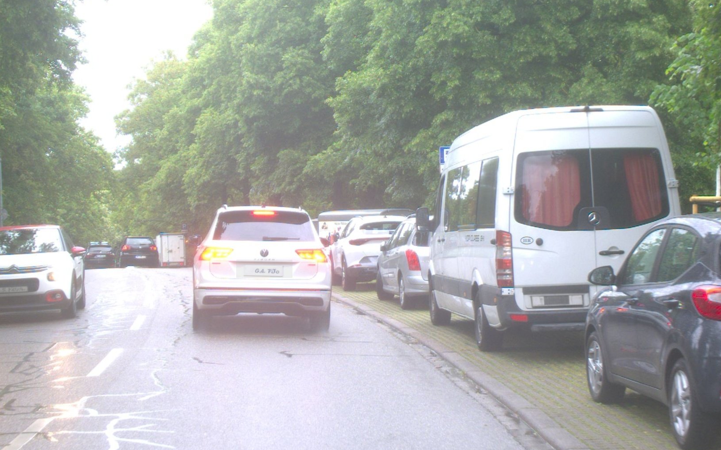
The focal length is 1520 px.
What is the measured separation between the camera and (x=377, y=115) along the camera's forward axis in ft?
136

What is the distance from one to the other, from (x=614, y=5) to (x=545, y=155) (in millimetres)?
23723

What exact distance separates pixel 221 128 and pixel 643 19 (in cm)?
3425

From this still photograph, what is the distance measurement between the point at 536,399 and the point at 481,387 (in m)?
1.24

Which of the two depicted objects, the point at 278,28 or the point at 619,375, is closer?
the point at 619,375

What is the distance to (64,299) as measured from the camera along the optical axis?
2354 centimetres

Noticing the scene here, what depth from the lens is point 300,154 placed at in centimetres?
6258

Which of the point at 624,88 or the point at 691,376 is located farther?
the point at 624,88

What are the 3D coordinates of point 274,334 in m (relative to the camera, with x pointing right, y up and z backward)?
(-1.06, -1.34, -18.76)

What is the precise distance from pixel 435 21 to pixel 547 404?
89.0 feet

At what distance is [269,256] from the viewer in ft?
61.8

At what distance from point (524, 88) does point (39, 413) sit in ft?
90.1

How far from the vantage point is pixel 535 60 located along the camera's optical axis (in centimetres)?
3777

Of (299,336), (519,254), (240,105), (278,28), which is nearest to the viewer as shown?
(519,254)

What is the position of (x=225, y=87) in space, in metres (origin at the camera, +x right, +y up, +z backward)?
(-6.53, 6.60, -73.37)

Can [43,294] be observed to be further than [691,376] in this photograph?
Yes

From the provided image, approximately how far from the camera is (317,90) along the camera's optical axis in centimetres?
6192

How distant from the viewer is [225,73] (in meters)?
71.9

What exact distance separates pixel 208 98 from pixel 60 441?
68.6 m

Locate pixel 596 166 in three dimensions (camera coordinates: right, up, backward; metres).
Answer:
(2.38, 0.59, -15.33)

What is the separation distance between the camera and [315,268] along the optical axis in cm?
1890

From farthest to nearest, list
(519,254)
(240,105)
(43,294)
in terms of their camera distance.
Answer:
(240,105), (43,294), (519,254)

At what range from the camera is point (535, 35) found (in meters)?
37.9
